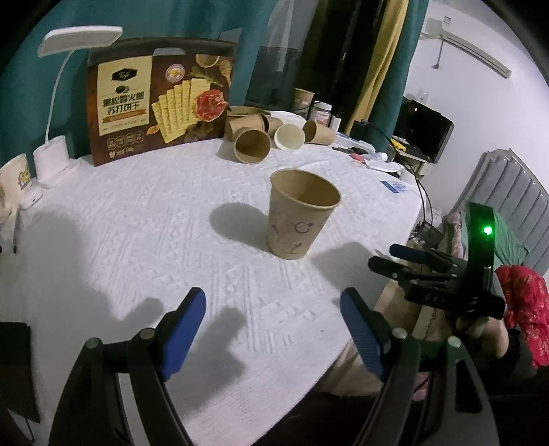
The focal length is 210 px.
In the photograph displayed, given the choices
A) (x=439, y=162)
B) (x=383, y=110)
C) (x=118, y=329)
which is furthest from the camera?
(x=439, y=162)

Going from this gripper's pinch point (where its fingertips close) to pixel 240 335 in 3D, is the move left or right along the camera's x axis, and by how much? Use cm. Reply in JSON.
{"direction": "left", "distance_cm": 2.7}

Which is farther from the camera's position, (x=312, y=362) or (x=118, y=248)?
(x=118, y=248)

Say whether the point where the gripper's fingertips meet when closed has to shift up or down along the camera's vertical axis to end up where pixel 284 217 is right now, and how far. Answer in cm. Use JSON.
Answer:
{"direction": "up", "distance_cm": 5.1}

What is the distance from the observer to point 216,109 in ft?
1.41

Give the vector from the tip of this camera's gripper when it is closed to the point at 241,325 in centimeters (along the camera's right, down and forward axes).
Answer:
(-2.7, 4.8, 4.5)

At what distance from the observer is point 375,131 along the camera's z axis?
1011 mm

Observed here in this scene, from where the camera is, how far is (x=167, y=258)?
20.8 centimetres

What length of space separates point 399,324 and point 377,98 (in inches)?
51.59

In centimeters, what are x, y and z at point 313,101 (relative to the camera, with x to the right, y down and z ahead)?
(15.6, -50.1, 67.3)

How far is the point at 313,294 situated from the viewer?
21.7cm

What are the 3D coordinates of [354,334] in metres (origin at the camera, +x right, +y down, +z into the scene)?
(0.041, 0.049, 0.089)

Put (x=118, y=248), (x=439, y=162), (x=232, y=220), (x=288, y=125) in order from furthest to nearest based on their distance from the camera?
(x=439, y=162) > (x=288, y=125) > (x=232, y=220) > (x=118, y=248)

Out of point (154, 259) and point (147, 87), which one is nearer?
point (154, 259)

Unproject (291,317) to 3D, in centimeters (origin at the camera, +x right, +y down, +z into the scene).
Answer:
(1.9, 8.0, 19.3)

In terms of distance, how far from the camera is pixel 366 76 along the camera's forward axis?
82.5 cm

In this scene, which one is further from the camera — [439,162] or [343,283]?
[439,162]

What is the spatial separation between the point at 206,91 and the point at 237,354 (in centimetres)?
49.2

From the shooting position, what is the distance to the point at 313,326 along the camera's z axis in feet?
0.62

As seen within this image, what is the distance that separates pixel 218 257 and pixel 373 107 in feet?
4.02

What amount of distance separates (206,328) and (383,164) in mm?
653

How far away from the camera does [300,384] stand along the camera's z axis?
0.477 ft

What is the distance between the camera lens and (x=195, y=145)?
435 mm

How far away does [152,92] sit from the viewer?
0.30 m

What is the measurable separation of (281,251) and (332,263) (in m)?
0.07

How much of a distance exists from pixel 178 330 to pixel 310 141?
0.59 m

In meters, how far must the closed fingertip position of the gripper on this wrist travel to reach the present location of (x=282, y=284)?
0.09
